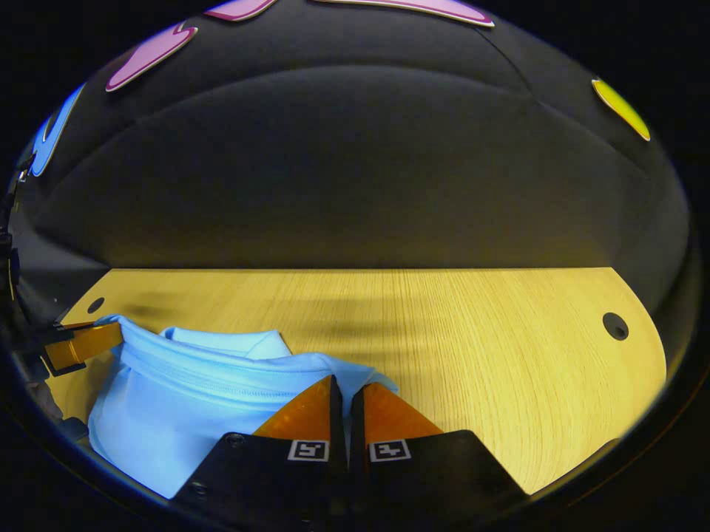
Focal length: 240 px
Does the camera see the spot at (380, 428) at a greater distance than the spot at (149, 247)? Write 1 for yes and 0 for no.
0
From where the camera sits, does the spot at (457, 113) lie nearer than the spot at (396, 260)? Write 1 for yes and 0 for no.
1
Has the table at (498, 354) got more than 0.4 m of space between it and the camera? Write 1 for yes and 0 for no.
0
